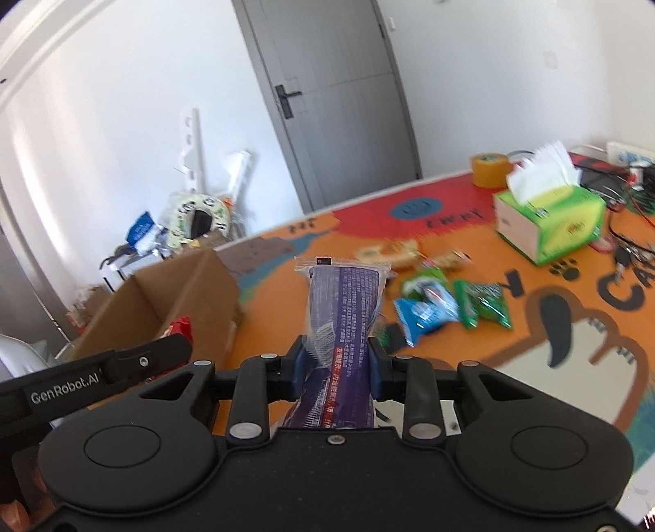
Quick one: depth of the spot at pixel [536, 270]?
0.30 m
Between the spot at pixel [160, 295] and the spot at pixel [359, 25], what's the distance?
1.92 m
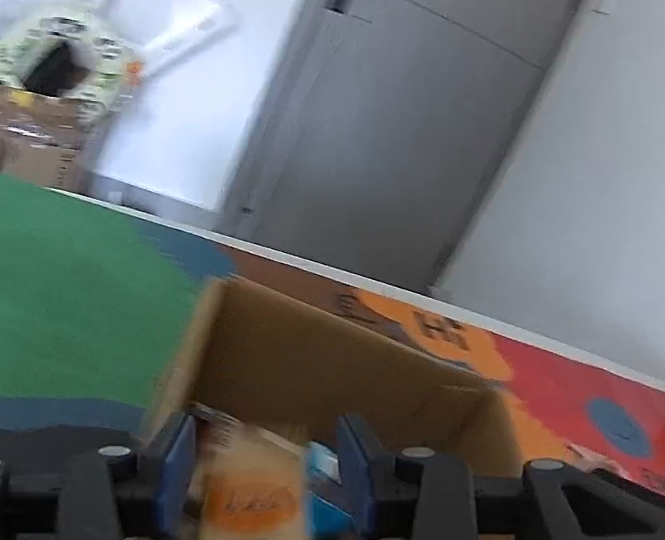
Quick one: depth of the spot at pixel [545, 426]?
0.48 m
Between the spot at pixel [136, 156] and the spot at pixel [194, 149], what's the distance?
0.19 m
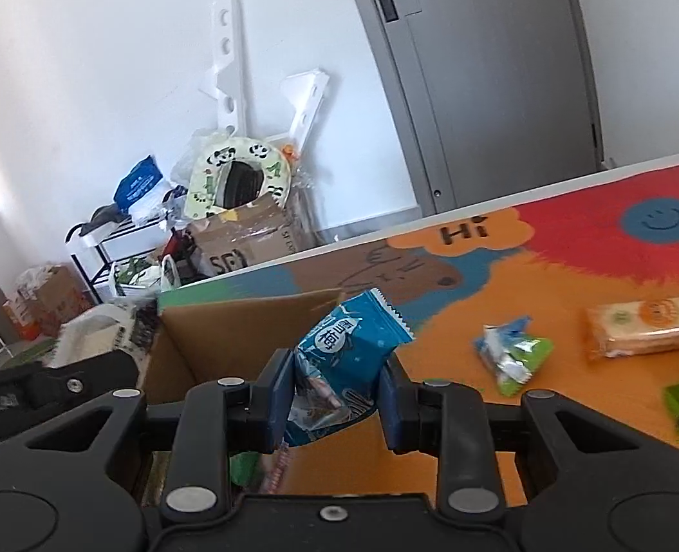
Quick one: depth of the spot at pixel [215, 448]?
0.07 m
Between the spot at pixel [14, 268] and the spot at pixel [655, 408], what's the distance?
2.95 m
